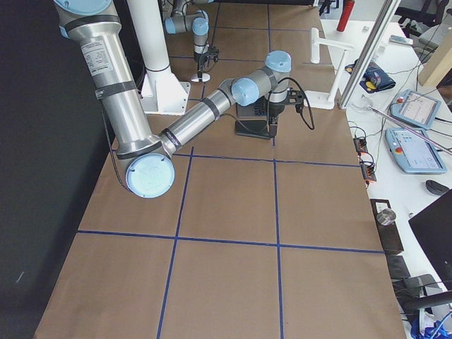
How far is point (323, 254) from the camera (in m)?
0.99
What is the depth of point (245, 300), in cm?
89.7
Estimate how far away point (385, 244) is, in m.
1.04
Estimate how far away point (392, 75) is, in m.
1.76
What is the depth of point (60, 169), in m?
1.05
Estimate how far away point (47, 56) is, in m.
0.90
